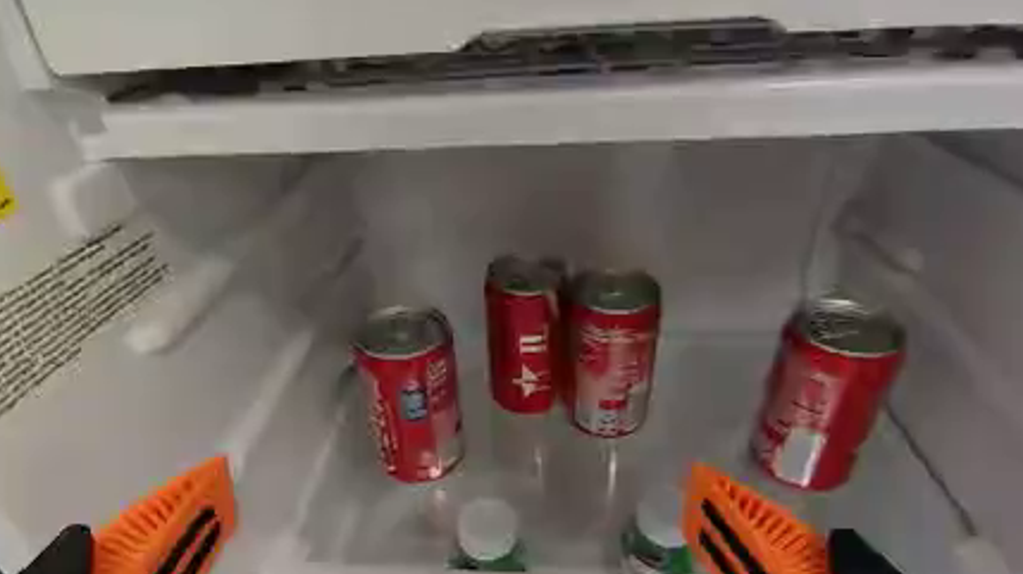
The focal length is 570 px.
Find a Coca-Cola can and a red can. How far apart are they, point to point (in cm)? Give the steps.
Coca-Cola can: at (616, 306), depth: about 33.5 cm
Red can: at (838, 360), depth: about 29.1 cm
Gap across the image: about 10.7 cm
Depth gap = 33.5 - 29.1 = 4.4 cm
Straight-line distance = sqrt(gap across the image^2 + depth gap^2) = sqrt(10.7^2 + 4.4^2) = 11.6 cm
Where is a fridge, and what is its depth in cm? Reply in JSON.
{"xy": [244, 44], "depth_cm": 15.9}
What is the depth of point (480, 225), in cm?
49.4
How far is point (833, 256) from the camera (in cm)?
44.7
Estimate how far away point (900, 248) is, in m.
0.371
